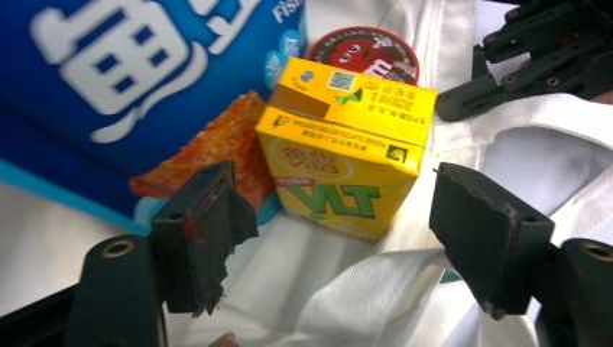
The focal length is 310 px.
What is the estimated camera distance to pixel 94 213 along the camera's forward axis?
10.8cm

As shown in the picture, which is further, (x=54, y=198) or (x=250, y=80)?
(x=250, y=80)

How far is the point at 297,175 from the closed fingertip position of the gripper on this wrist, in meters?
0.036

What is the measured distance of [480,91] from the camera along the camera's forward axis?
198 millimetres

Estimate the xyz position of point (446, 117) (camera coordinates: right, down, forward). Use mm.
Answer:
(96, -39, 217)

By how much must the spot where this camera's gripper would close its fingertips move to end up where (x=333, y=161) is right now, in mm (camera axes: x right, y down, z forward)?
(1, -12, 9)

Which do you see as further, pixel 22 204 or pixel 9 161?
pixel 22 204

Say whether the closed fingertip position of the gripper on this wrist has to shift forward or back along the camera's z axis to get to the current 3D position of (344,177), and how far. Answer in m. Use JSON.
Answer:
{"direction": "forward", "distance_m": 0.018}

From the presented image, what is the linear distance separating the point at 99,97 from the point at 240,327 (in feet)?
0.498

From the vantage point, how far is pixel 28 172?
8.6cm

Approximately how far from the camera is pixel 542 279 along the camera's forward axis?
2.66 inches

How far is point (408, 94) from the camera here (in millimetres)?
123

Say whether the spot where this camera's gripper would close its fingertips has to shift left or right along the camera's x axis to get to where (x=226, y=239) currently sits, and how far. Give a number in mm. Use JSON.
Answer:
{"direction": "left", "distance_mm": 33}

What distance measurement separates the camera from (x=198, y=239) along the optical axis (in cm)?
7.3

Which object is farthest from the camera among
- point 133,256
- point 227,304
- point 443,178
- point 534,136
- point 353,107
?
point 534,136

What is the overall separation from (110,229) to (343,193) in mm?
109

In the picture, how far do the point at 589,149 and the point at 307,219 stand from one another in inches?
8.45

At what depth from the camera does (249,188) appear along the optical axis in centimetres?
17.0

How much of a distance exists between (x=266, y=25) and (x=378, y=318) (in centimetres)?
11.7

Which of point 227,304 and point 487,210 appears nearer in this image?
point 487,210

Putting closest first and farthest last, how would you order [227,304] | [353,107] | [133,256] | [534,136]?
[133,256] → [353,107] → [227,304] → [534,136]

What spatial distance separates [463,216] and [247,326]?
15.1cm

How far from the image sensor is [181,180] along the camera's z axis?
0.435 feet

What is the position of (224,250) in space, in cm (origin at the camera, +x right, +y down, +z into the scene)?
(-2.4, 2.2, 9.1)

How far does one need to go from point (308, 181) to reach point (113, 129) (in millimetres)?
81

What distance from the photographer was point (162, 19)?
0.303ft

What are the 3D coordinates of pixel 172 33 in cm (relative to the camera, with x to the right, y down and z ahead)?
(-4.1, -4.3, 9.6)
